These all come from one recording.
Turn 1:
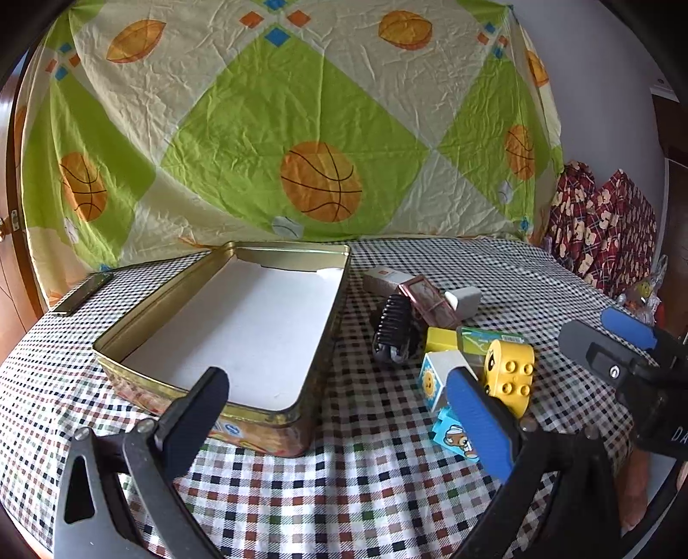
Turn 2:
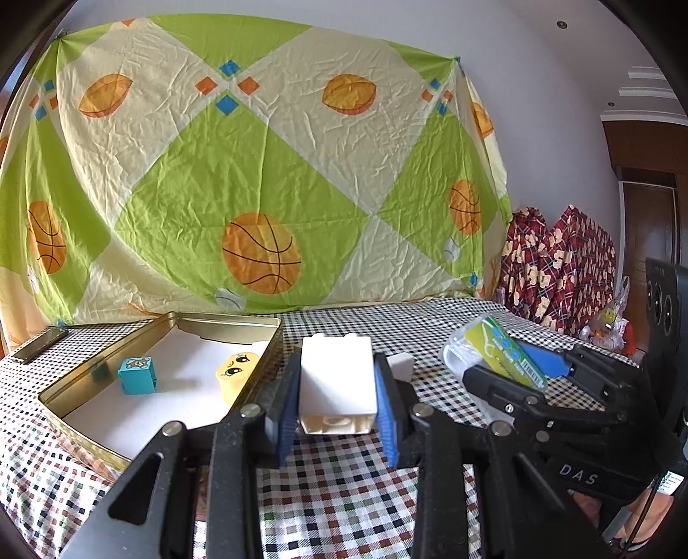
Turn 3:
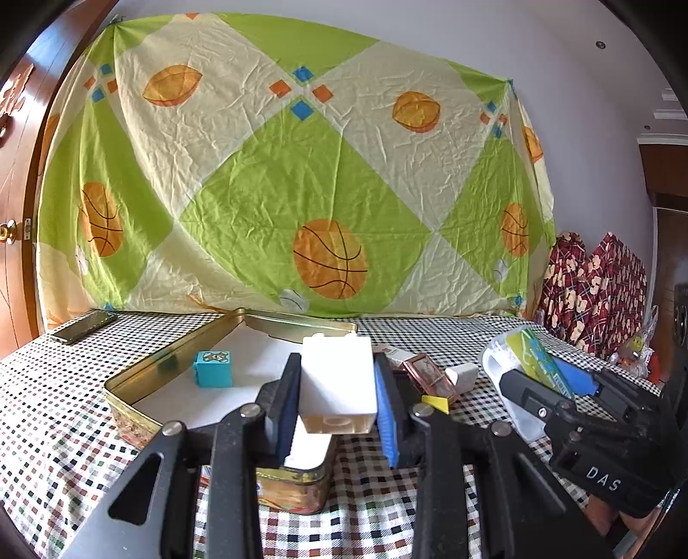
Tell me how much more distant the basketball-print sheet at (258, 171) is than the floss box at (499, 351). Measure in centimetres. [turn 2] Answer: 29.6cm
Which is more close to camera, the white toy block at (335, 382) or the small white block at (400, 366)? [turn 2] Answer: the white toy block
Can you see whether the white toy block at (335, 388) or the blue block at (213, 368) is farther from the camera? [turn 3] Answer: the blue block
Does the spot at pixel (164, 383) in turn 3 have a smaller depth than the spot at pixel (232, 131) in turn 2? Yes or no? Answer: yes
